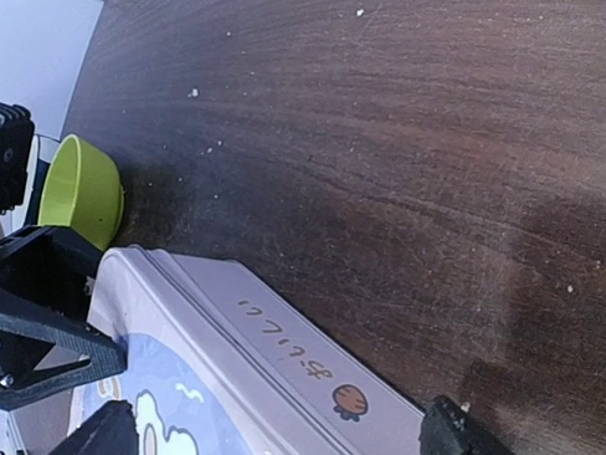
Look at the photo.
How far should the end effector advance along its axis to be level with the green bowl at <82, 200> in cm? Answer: ~19.9 centimetres.
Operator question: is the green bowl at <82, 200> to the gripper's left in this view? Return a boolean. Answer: True
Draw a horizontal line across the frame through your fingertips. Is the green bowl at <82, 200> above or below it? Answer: Above.
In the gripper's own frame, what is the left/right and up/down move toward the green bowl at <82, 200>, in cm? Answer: Left 13.8 centimetres, then down 2.9 centimetres.
